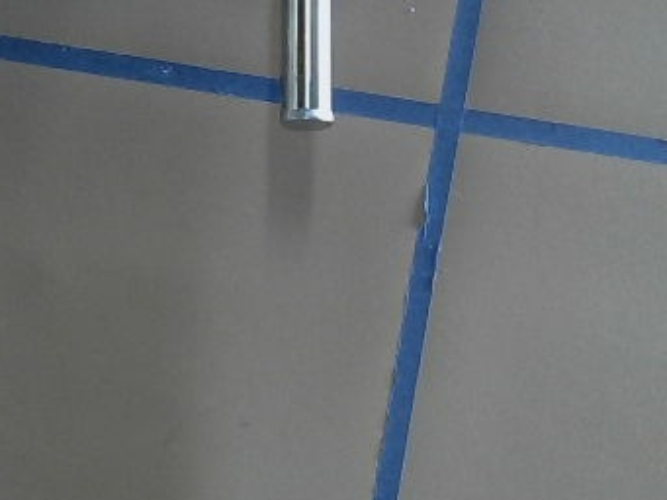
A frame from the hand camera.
How far is pixel (45,219) from me, looking through this camera?
Around 367 millimetres
Guess how far pixel (501,481) is from the lens.
Around 381 millimetres
I'd like to know the distance between pixel (30,88) and pixel (45,219).
Around 55 millimetres
Has pixel (486,354) got more than 200 millimetres of space between it and the camera?
Yes
